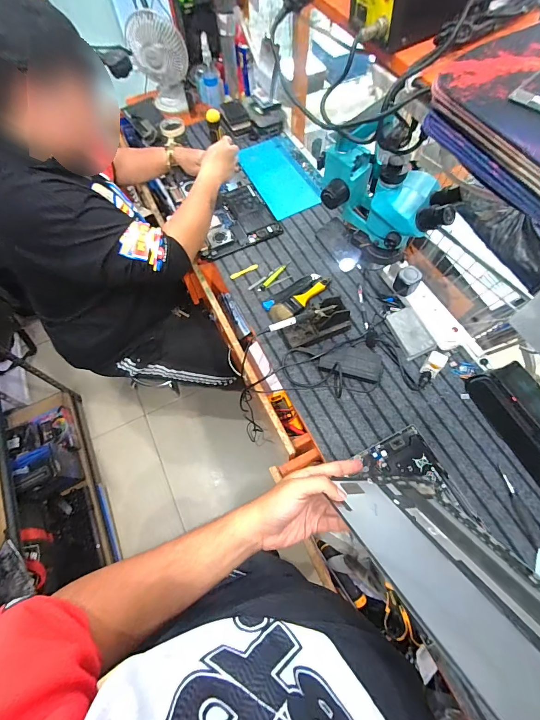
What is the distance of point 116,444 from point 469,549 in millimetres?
1529

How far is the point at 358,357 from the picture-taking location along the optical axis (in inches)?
31.52

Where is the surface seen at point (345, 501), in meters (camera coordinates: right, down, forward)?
(0.087, 0.162, 0.391)

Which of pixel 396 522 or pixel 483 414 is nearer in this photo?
pixel 396 522

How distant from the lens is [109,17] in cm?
156.5

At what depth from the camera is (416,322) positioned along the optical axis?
0.825m

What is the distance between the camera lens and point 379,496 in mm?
421

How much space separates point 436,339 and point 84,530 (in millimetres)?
1421

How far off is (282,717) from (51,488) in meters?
1.443

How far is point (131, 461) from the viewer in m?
1.536

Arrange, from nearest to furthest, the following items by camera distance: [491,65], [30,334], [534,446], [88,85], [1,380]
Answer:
1. [491,65]
2. [534,446]
3. [88,85]
4. [1,380]
5. [30,334]

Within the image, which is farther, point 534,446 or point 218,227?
point 218,227

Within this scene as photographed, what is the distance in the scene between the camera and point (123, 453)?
155.5 centimetres

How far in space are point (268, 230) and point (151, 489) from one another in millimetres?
1173

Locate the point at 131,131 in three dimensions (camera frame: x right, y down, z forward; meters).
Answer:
(-0.573, -0.947, 1.411)

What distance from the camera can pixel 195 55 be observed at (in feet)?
4.126

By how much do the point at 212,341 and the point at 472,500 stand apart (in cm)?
79.0

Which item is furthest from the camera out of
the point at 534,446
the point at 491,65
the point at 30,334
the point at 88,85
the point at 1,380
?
the point at 30,334

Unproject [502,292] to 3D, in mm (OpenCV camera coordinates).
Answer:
(519, -151, 758)

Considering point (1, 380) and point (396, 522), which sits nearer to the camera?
point (396, 522)

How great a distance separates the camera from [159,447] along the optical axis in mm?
1542

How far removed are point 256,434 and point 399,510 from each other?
1173 mm

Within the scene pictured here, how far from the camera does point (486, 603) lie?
0.993ft
